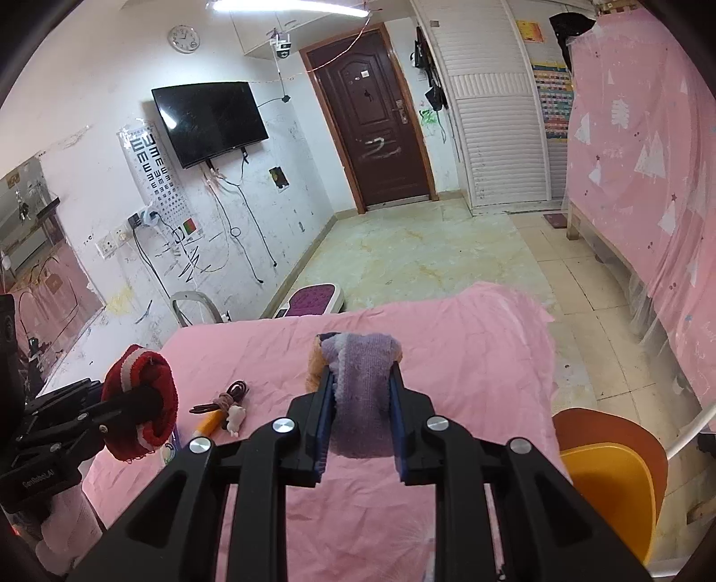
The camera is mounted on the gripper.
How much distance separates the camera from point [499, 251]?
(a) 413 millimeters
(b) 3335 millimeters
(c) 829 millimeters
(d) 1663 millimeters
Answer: (d) 1663 millimeters
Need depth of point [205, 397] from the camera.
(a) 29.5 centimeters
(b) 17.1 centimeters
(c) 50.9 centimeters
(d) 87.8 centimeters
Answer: (a) 29.5 centimeters
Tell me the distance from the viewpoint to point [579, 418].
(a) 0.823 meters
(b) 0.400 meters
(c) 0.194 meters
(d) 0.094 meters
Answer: (b) 0.400 meters
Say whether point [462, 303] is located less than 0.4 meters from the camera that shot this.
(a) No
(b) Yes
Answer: (b) Yes
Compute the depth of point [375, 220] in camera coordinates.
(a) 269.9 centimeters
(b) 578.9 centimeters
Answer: (a) 269.9 centimeters
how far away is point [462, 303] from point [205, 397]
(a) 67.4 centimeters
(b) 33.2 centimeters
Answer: (b) 33.2 centimeters
